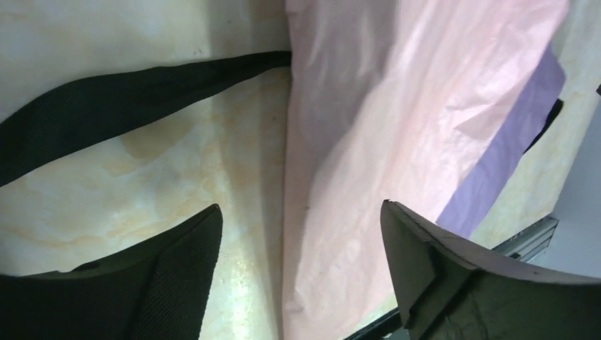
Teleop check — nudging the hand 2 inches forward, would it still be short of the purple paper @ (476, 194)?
Yes
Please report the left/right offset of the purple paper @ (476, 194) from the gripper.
Right: 20.9 centimeters
